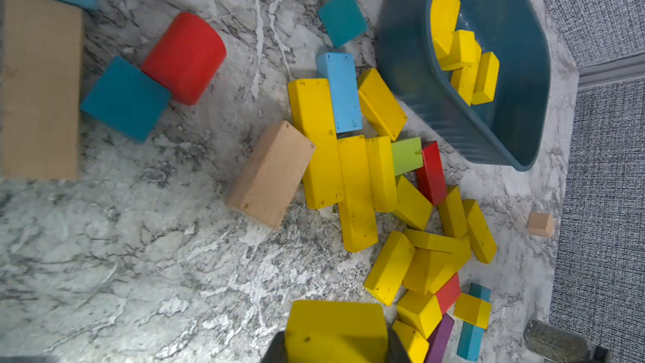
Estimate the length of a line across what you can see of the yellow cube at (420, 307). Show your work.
Real span ≈ 3.6 cm
Edge pixels: (409, 325), (431, 293)
Apparent span = √((431 - 409)² + (325 - 293)²) = 39 px
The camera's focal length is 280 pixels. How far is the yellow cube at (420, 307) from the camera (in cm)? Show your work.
Distance = focal length × real span / apparent span = 280 × 3.6 / 39 = 25.8 cm
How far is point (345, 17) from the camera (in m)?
0.206
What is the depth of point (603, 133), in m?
0.627
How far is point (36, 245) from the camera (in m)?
0.132
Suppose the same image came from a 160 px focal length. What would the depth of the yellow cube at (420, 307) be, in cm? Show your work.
Distance = focal length × real span / apparent span = 160 × 3.6 / 39 = 14.8 cm
